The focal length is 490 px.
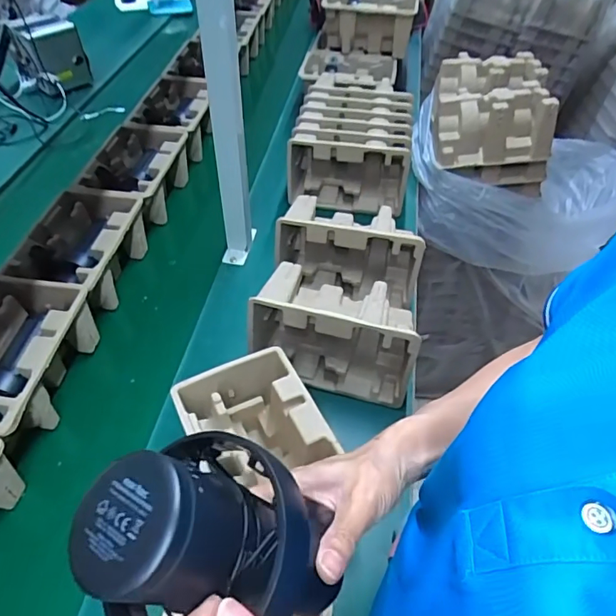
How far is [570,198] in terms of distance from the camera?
130.1cm

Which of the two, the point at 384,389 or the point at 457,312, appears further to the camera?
the point at 457,312

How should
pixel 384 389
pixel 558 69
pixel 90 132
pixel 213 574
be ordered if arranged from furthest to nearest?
pixel 558 69 → pixel 90 132 → pixel 384 389 → pixel 213 574

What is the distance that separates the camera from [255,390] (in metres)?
0.635

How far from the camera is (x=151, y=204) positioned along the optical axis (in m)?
0.880

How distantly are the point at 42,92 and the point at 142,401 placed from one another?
0.906 m

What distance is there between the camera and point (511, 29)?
1468mm

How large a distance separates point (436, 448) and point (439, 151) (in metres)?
0.754

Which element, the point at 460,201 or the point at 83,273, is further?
the point at 460,201

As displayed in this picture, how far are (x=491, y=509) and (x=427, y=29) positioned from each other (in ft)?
5.473

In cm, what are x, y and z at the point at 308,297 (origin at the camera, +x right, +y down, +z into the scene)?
(0.0, -1.6, 70.8)

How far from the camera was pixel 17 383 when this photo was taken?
60.6 cm

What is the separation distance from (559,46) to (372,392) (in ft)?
4.434

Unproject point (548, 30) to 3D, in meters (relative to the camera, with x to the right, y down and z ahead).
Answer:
(0.696, -0.804, 1.411)

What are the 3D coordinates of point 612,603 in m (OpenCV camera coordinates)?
(0.100, 0.097, 0.160)

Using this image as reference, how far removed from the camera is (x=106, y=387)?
2.393 ft

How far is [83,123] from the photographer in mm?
1165

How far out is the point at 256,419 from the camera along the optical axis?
64.8 centimetres

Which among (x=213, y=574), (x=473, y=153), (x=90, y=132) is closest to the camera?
(x=213, y=574)

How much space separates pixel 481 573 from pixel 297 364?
51.1cm

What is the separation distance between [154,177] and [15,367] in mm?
418

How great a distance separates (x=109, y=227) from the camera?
2.575ft

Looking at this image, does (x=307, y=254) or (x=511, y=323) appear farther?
(x=511, y=323)
